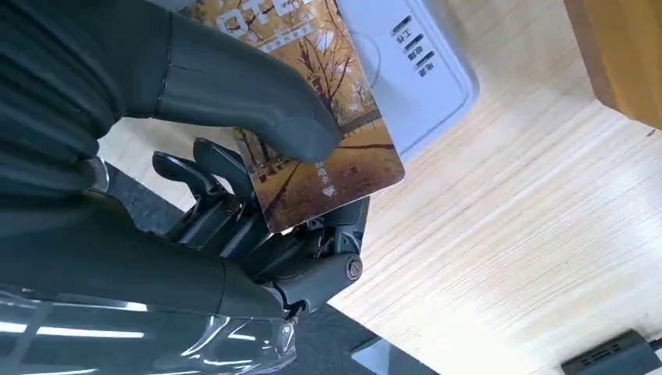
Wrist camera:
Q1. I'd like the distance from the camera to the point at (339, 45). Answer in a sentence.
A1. The distance between the lens and the point at (339, 45) is 12.0cm.

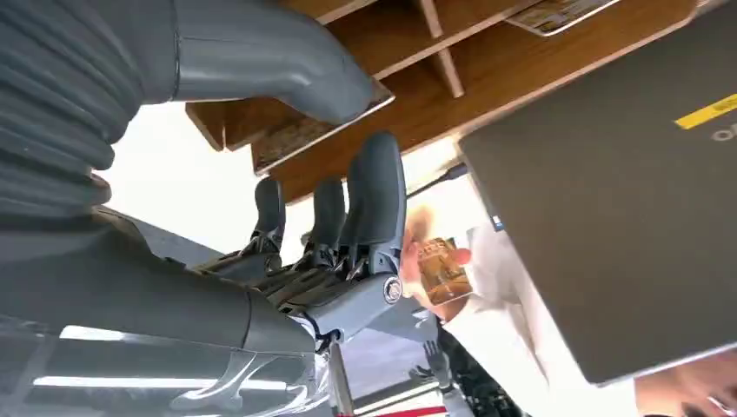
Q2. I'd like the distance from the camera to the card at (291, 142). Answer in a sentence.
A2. The distance between the lens and the card at (291, 142) is 14.2cm.

